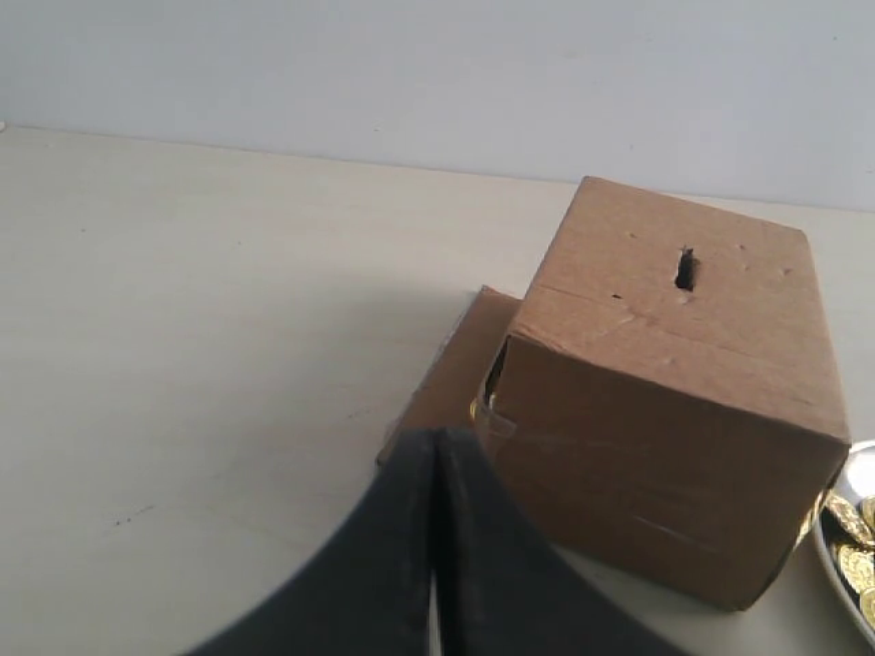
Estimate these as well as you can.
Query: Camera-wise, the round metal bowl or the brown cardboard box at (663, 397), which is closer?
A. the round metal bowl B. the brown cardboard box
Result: B
